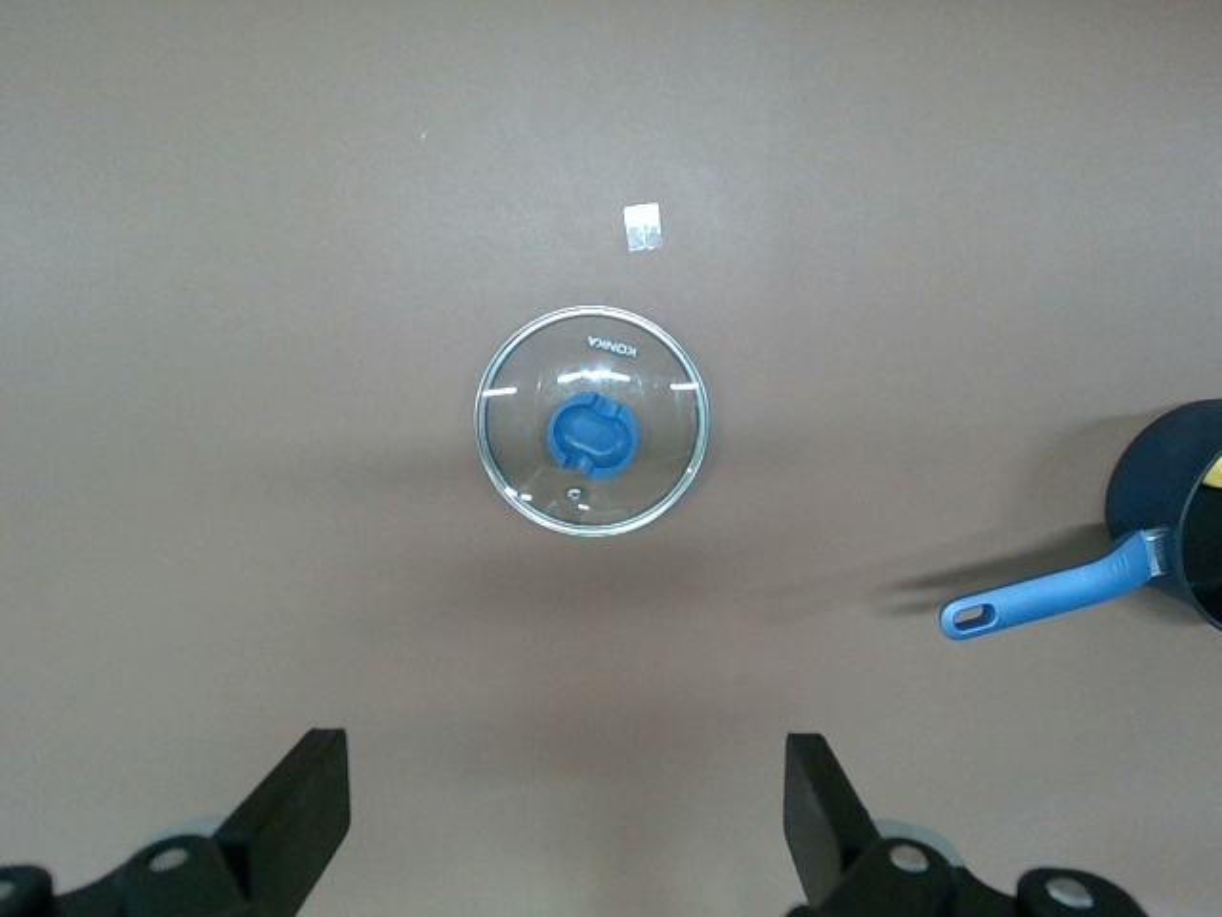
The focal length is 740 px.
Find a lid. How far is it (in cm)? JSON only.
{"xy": [592, 405], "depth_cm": 50.2}
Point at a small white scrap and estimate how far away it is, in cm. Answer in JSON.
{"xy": [642, 218], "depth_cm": 52.5}
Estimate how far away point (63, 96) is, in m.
0.499
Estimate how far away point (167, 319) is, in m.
0.529
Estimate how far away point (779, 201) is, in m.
0.525
